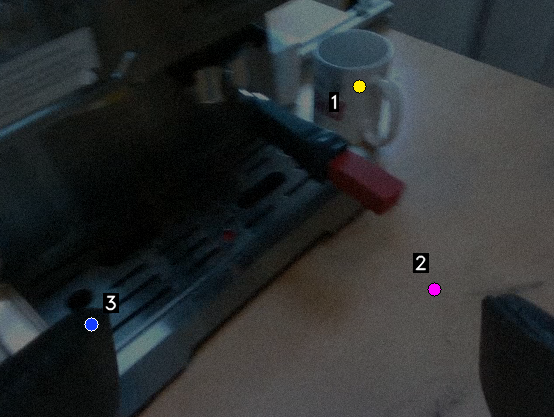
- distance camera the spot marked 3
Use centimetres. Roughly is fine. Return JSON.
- {"result_cm": 11}
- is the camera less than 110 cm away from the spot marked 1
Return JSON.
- {"result": true}
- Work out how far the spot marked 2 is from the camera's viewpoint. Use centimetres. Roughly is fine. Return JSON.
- {"result_cm": 45}
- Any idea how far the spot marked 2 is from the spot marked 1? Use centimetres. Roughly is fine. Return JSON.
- {"result_cm": 22}
